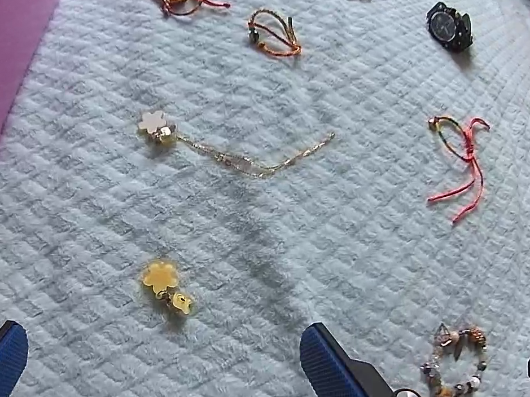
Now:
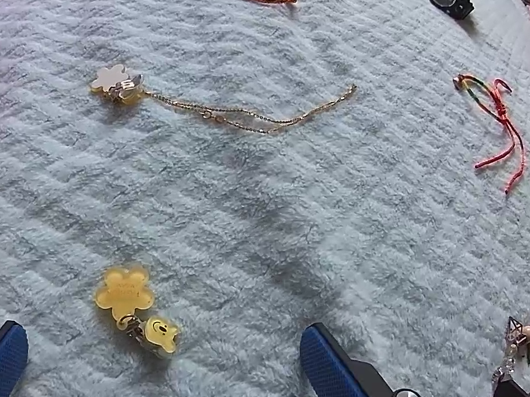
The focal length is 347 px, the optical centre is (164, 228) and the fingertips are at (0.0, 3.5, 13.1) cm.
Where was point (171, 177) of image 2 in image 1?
[193, 203]
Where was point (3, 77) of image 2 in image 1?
[69, 110]
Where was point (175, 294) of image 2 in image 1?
[191, 279]
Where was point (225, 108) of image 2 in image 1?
[232, 154]
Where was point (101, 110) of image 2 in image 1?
[145, 147]
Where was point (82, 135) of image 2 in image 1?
[133, 166]
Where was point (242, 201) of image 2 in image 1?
[237, 222]
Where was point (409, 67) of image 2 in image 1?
[388, 112]
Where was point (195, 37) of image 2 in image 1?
[216, 86]
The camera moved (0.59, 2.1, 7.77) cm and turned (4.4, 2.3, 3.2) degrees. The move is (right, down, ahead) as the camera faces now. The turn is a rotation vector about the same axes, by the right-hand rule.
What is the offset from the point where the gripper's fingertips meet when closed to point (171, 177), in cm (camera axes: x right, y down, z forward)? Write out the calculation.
In image 1: (193, 203)
Lens distortion: small
With the camera's turn undone = (193, 203) rotated by (-4.4, -2.3, -3.2) degrees = (178, 229)
Shift in y = 229 - 177 = 52 px
Pixels from centre = 229 - 228 = 1 px
Depth = (focal length · move down - pixels from centre · move ahead) / shift = (347 · 2.1 - 1 · 7.77) / 52 = (728.7 - 7.77) / 52 = 720.93 / 52 = 13.9 cm
Right of the camera = (x - centre x) · depth / focal length = (171 - 164) · 13.9 / 347 = 0.3 cm
Down from the camera = (y - centre y) · depth / focal length = (177 - 228) · 13.9 / 347 = -2.0 cm
Offset = (right, down, depth) - fingertips = (0.3, -2.0, 13.9) - (0.0, 3.5, 13.1) = (0.3, -5.5, 0.8) cm
Between the fingers? no
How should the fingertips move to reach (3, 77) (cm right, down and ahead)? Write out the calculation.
In image 1: (69, 110)
Lens distortion: too large to triangulate
Estimated depth ≈ 17.3 cm
Right of the camera ≈ -9.4 cm
Down from the camera ≈ -8.8 cm
Offset = (right, down, depth) - fingertips = (-9.4, -8.8, 17.3) - (0.0, 3.5, 13.1) = (-9.4, -12.3, 4.2) cm
Between the fingers? no
